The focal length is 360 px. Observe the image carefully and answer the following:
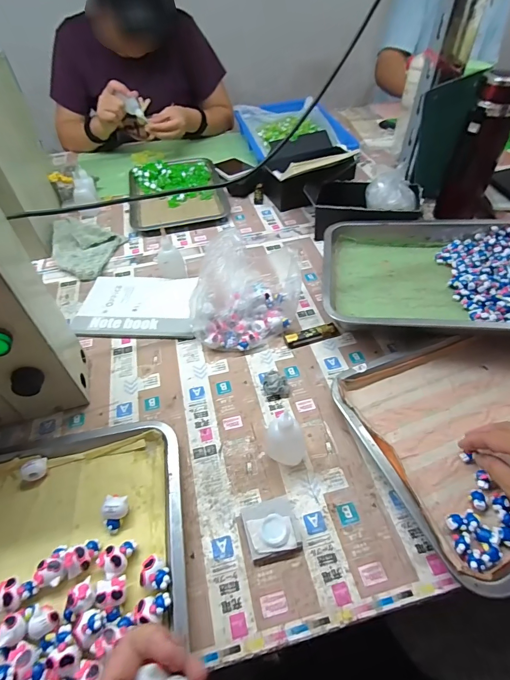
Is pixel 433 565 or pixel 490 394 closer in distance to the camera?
pixel 433 565

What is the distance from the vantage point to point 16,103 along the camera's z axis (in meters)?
0.711

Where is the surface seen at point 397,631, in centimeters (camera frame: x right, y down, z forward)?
(31.3, 63.9, 79.7)

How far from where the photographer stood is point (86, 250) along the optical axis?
0.678 m

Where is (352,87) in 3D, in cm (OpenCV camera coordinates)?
(49.1, -126.8, 182.8)

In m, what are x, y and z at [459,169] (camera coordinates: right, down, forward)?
(0.350, -0.292, 0.623)

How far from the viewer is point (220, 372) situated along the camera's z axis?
500 mm

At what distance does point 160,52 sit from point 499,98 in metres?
0.757

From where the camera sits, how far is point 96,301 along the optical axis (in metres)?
0.599

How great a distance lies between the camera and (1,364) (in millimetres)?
389

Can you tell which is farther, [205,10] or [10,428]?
[205,10]

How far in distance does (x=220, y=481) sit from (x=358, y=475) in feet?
0.498

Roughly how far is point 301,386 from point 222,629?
268 mm

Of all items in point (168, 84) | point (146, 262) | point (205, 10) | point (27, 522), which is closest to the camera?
point (27, 522)

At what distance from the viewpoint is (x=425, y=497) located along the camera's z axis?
0.379 m

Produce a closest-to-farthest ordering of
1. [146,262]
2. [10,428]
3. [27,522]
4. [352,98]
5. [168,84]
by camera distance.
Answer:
[27,522], [10,428], [146,262], [168,84], [352,98]

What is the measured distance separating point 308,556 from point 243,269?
37.5cm

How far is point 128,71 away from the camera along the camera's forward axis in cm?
91.1

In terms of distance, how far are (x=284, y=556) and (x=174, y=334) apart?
0.323 metres

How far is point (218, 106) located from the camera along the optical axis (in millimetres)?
1040

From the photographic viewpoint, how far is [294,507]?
376mm

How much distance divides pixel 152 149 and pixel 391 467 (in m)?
0.986

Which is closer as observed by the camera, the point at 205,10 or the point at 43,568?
the point at 43,568
